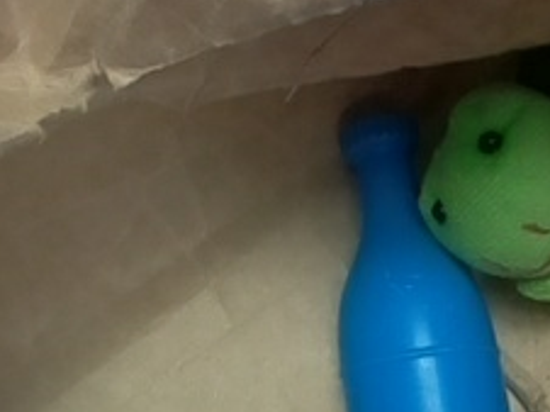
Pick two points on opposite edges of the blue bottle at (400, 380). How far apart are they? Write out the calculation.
Real size ≈ 3.1 cm
Endpoints: (346, 388), (500, 366)
Size in the image = √((500 - 346)² + (388 - 366)²) = 156 px
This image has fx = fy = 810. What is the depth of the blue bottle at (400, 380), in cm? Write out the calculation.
Depth = focal length · real size / size in the image = 810 · 3.1 / 156 = 16.1 cm
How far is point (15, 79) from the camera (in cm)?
11.5
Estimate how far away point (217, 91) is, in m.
0.148
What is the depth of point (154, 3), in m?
0.107
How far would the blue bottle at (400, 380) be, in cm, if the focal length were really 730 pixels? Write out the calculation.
Depth = focal length · real size / size in the image = 730 · 3.1 / 156 = 14.5 cm
